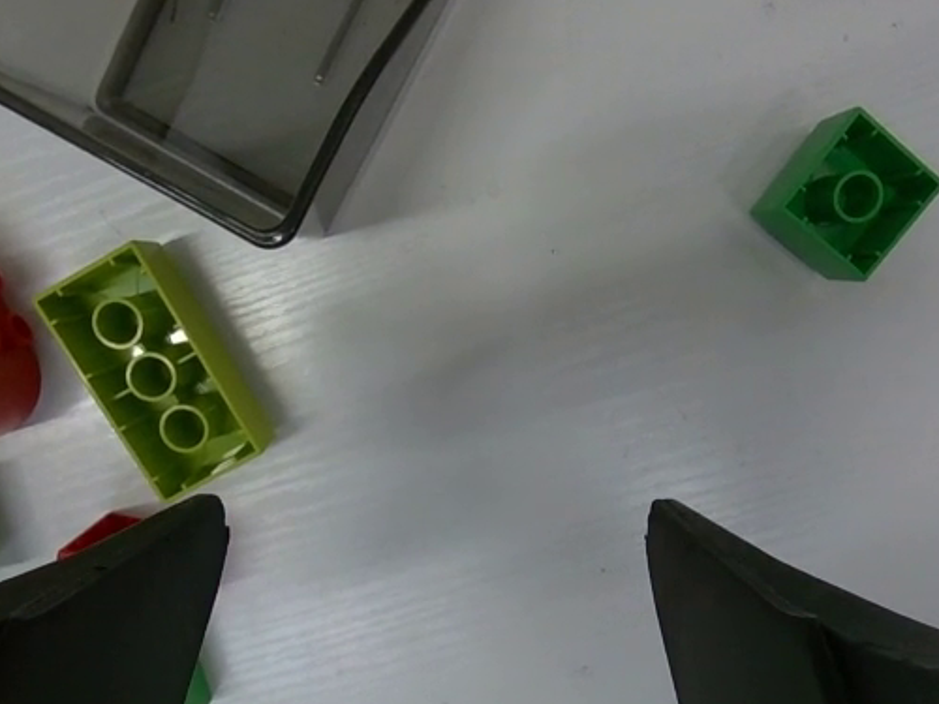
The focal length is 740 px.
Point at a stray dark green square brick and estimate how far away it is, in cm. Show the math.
Position in the image: (851, 192)
Edges: (796, 154), (898, 240)
Apparent size = √((898 − 796)² + (240 − 154)²) = 133 px
Real size ≈ 3.5 cm
Depth = focal length × real size / apparent size = 740 × 3.5 / 133 = 19.5 cm
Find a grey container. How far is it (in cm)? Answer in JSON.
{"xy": [243, 94], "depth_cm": 19.8}
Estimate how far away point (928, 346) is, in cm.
22.0
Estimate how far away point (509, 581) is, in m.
0.231
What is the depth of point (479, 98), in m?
0.202
